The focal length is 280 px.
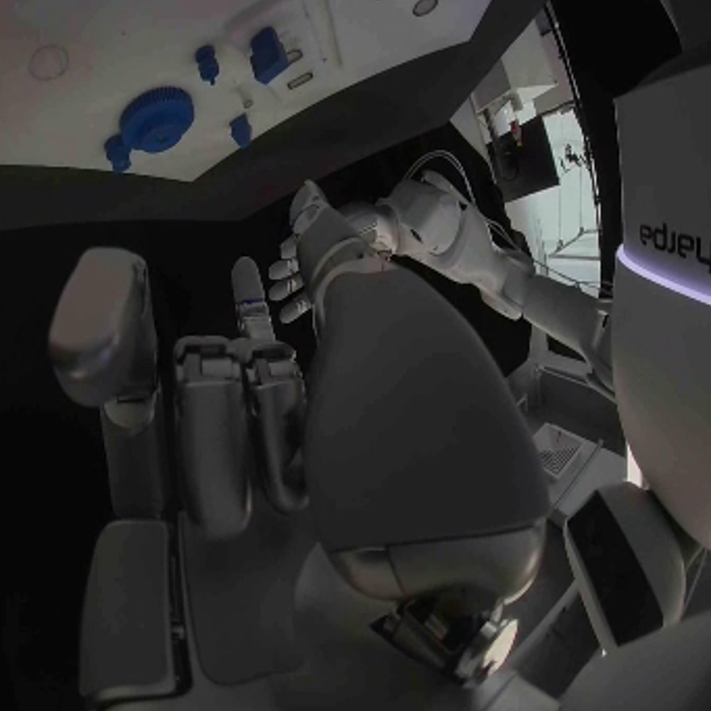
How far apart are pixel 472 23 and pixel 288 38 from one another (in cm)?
19.7

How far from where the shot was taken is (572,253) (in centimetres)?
241.1

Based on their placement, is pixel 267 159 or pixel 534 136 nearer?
pixel 267 159

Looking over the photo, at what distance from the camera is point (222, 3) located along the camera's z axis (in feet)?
0.307

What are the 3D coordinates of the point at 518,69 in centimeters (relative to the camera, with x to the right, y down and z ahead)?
(90.8, -114.6, 104.1)

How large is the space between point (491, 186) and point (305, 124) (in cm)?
143.0

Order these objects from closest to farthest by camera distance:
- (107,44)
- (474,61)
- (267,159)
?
(107,44)
(474,61)
(267,159)

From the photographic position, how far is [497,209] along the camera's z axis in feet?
4.636

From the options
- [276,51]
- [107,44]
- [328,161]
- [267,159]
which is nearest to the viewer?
[107,44]

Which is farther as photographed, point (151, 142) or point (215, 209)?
point (215, 209)

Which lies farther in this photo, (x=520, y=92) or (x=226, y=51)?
(x=520, y=92)

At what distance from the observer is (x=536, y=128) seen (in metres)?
1.192

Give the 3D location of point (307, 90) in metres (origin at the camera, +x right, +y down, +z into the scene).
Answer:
(-0.043, -0.213, 0.229)

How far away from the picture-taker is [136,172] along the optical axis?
21.3 cm

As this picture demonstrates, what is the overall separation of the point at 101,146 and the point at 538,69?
1.862 m

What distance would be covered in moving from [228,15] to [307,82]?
121mm

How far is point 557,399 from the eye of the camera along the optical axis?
2769mm

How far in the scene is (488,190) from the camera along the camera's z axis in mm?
1387

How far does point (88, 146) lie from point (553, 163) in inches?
70.87

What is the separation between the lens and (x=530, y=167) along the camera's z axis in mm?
1320

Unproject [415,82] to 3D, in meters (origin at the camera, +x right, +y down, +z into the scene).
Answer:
(0.094, -0.297, 0.312)

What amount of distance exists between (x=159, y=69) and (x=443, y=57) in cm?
31.5

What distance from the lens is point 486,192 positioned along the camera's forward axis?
1.386m
